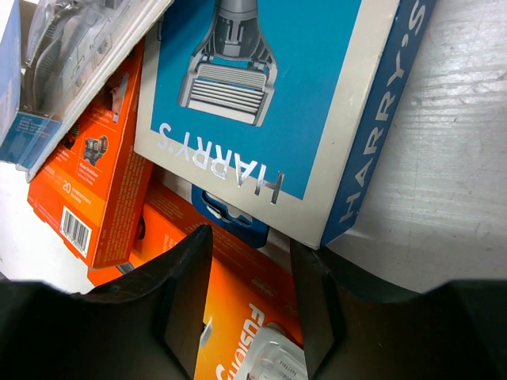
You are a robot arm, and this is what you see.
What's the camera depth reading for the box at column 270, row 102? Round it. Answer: 0.11 meters
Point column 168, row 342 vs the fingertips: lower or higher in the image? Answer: lower
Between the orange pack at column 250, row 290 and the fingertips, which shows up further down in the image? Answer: the orange pack at column 250, row 290
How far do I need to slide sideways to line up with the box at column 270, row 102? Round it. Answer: right 0.01 meters
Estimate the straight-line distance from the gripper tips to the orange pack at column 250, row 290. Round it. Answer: 0.03 meters
